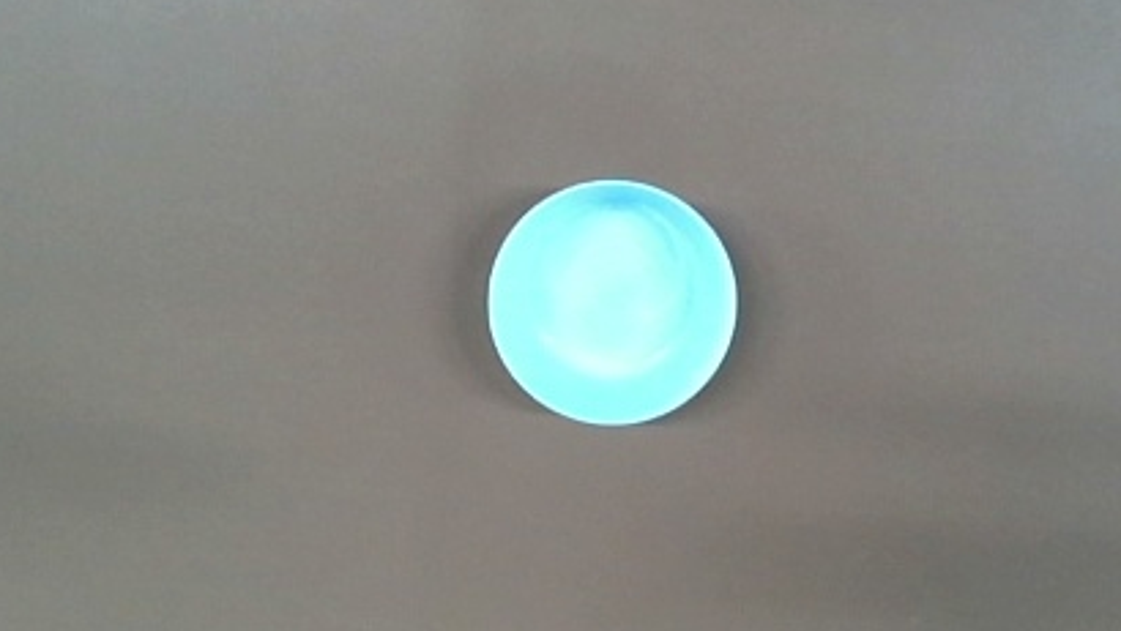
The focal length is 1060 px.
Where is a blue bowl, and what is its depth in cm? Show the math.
Position in the image: (613, 288)
Edges: (490, 303), (736, 303)
Size in the image = 736 - 490 = 246 px
Actual size: about 12.2 cm
Distance from the camera = focal length * actual size / size in the image = 1060 * 12.2 / 246 = 52.6 cm
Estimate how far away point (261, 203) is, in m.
0.539
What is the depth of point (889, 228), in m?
0.538
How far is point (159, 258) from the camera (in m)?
0.545
